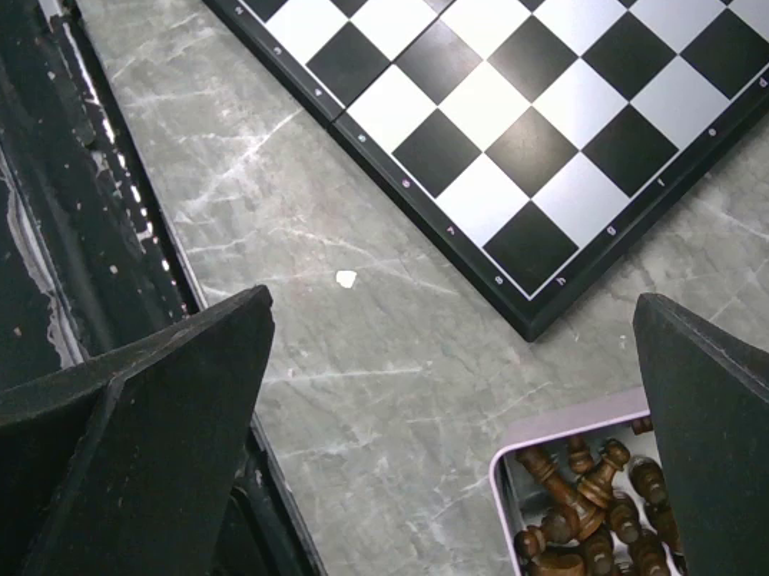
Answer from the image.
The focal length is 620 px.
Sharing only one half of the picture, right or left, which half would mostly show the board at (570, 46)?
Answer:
right
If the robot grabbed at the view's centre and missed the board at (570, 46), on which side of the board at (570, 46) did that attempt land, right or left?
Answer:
left
